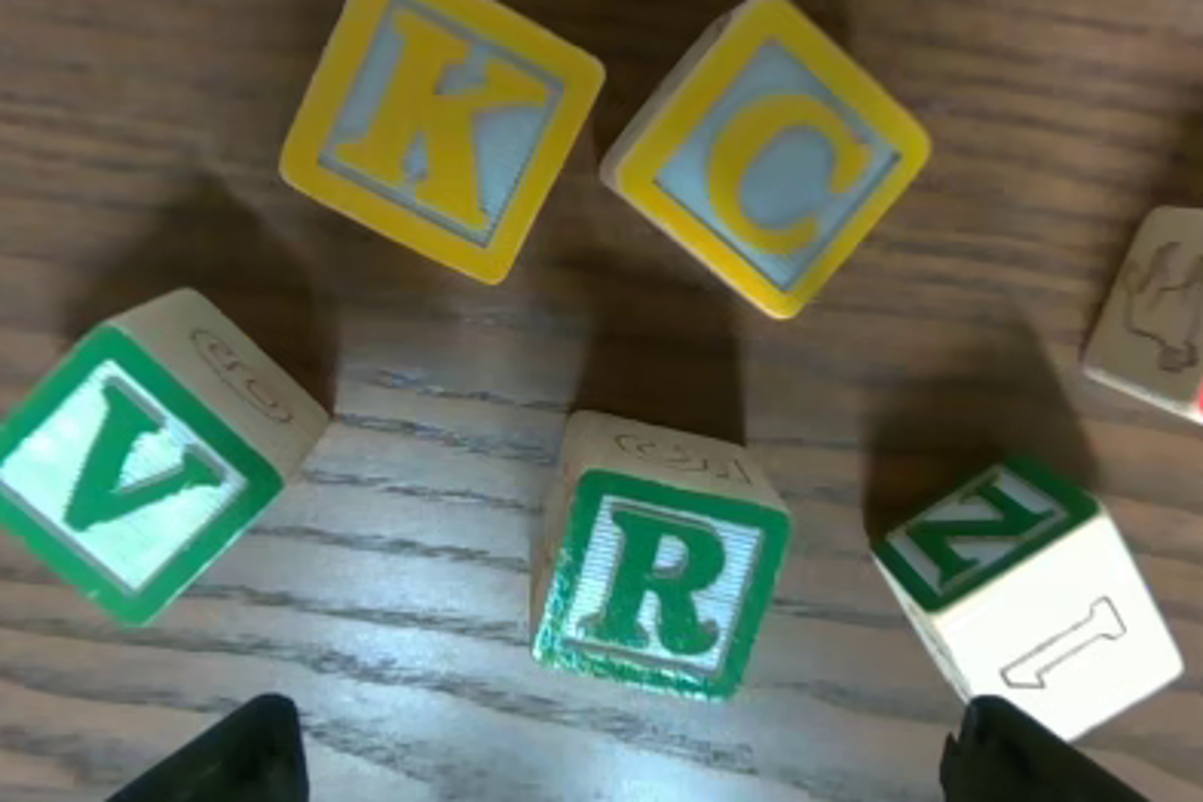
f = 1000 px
**Question:** Suppose the cube @ (133,466) stays put and the green-edged block @ (668,555) is blown toward it. Would the green-edged block @ (668,555) drift to the right in the photo?
**Answer:** no

**Question:** Would the left-right distance between the green-edged block @ (668,555) and the cube @ (133,466) start shrinking if the green-edged block @ (668,555) rolled toward the right of the picture?
**Answer:** no

**Question:** If a spotlight crossed the photo starting at the left edge, would it light the pale block @ (1011,567) after or before lighting the centre?
**Answer:** after

